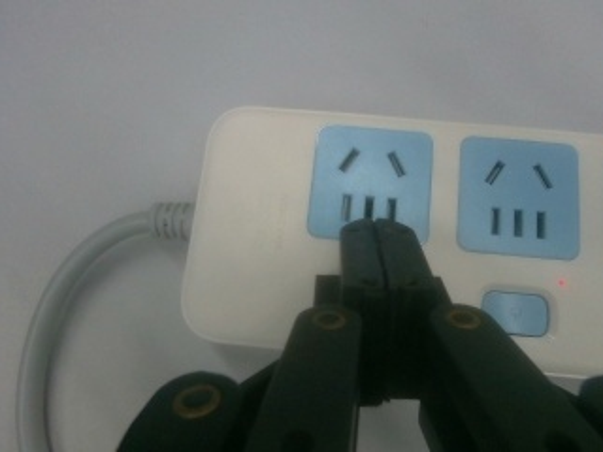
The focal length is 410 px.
depth of the point at x=415, y=66
A rough figure will do.

156 mm

How much distance separates the camera from the point at x=59, y=44? A rough figure will do.

172 mm

Could you estimate how far the point at x=485, y=129 is from the camera? A rough figure will do.

117 mm

What depth would a depth sensor at the camera report for the point at x=426, y=315? A rough figure will do.

74 mm

What distance separates the point at x=130, y=268 from the camera? A rough figure will do.

150 mm

If I'm looking through this camera, how far away is the point at x=215, y=221? A rough figure will do.

120 mm

How long would a straight line from the point at x=415, y=66 to the point at x=485, y=129 be? A rough figure will do.

52 mm

